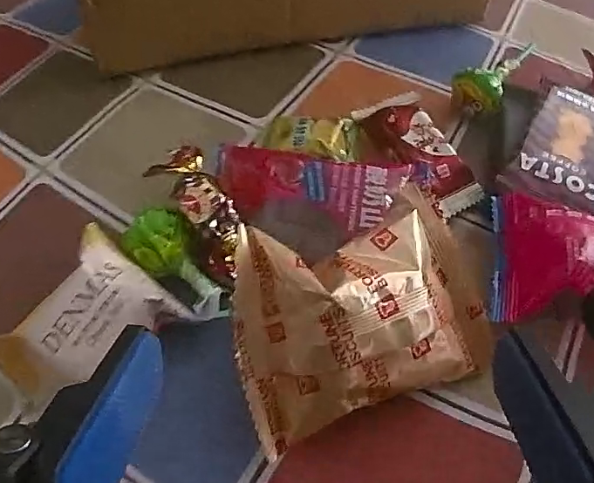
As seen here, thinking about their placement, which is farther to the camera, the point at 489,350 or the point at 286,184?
the point at 286,184

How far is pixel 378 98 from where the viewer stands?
25.2cm

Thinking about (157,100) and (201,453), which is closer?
(201,453)

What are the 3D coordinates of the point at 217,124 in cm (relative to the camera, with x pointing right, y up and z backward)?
(-3.7, 5.3, -24.0)

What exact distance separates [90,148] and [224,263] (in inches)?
4.06

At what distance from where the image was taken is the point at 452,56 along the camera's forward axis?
277 mm

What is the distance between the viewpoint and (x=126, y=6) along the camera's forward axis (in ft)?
0.74

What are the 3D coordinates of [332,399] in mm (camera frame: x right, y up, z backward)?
(9, -43, -142)

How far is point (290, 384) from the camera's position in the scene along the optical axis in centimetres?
14.2

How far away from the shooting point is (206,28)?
0.25 m

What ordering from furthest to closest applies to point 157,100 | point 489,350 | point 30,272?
point 157,100, point 30,272, point 489,350

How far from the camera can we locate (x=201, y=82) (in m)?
0.26

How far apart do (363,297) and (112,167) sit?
13.7 cm

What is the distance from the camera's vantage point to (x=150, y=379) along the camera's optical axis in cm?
10.8

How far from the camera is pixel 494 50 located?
28.4 cm

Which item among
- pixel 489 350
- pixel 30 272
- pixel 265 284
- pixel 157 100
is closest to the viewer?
pixel 265 284

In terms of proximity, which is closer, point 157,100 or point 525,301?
point 525,301

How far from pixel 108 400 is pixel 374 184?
5.12 inches

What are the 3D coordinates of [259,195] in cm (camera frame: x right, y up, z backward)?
(-1.4, 1.6, -19.4)

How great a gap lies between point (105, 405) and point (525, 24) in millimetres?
328

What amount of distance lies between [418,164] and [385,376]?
92 millimetres

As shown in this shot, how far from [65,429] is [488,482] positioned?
12.2 centimetres

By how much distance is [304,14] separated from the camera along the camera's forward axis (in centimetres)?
25.8
